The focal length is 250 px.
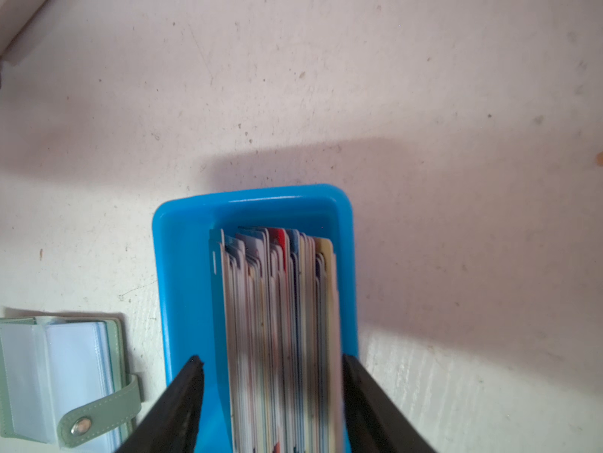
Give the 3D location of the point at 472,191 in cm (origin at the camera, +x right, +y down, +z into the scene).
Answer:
(7.6, -1.5, 12.6)

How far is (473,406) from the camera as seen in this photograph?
0.131 m

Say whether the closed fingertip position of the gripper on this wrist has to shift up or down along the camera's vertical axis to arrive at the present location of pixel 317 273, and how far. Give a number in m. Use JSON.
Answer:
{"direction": "up", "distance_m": 0.034}

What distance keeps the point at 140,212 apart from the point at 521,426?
9.14 inches

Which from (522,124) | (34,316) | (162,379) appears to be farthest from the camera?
(34,316)

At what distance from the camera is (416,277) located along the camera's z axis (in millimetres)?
133

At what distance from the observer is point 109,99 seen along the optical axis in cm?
16.4

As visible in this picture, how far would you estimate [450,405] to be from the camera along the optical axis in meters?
0.133

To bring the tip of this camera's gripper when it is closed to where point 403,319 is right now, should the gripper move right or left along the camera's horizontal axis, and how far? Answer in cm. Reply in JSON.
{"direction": "right", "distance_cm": 6.4}

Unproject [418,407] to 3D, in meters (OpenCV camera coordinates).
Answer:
(0.057, 0.085, 0.136)

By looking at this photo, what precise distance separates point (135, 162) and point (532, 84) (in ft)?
0.706

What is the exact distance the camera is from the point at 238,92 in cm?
14.4

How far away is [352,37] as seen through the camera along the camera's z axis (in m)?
0.131

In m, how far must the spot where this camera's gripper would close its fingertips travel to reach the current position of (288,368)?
0.009

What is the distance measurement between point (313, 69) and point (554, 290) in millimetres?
144

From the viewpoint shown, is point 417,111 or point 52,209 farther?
point 52,209

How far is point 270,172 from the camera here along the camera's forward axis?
0.143 meters

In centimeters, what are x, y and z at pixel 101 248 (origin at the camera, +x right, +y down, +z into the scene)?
(-15.3, 1.6, 17.3)

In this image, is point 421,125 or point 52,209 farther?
point 52,209

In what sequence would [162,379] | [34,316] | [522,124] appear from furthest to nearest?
[34,316] → [162,379] → [522,124]

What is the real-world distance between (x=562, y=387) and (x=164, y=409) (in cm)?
15.9

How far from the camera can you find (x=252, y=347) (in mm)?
97

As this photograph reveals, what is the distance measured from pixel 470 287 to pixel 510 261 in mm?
19

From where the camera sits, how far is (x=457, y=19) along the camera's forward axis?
0.123 meters

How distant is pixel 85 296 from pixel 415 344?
23.2cm

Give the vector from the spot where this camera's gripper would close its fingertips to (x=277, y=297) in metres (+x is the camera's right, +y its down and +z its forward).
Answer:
(0.004, -0.025, 0.003)

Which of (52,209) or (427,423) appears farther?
(52,209)
